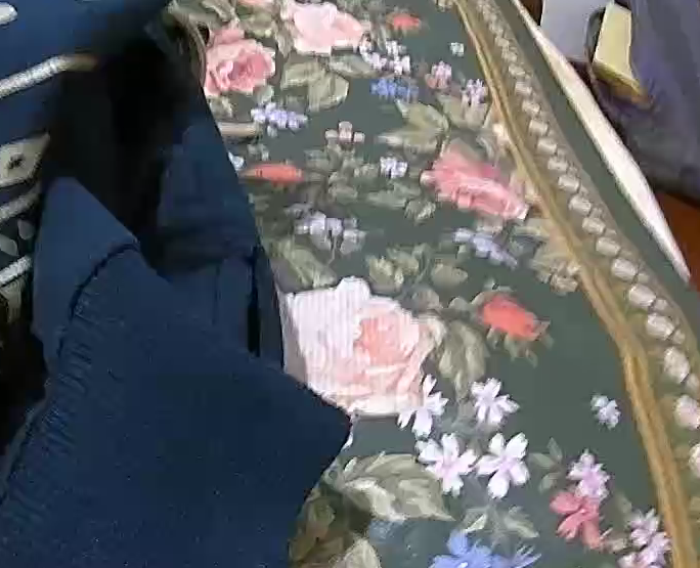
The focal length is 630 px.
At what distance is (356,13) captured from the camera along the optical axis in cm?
39.5

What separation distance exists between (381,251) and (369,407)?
0.067m

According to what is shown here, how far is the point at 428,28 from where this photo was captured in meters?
0.396

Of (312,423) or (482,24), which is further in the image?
(482,24)

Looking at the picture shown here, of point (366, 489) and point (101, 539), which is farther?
point (366, 489)

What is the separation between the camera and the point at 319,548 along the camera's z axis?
134 mm

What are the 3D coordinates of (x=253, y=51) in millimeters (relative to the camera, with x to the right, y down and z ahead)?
(-49, -140, 357)

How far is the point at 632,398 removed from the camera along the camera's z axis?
0.179 meters

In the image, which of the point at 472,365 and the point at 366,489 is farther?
the point at 472,365

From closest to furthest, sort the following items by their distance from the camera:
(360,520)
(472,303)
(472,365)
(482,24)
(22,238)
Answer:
(22,238) → (360,520) → (472,365) → (472,303) → (482,24)

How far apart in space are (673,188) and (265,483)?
1.270 metres

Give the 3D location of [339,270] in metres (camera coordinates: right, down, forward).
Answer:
(-0.003, -0.004, 0.203)

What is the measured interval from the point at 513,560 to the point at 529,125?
0.865 ft

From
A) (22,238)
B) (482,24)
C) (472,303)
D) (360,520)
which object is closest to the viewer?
(22,238)

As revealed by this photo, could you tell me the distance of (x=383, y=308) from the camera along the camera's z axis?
0.191 m

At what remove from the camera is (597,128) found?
37.0 centimetres

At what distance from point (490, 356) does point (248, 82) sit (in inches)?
9.07

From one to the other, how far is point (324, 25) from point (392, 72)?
0.061 metres

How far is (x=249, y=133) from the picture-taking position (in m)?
0.302

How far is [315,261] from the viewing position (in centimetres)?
20.5

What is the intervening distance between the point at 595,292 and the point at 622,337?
0.079 feet

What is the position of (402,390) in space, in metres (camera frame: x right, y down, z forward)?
(0.014, 0.028, 0.168)

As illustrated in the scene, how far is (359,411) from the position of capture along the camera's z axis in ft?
0.534
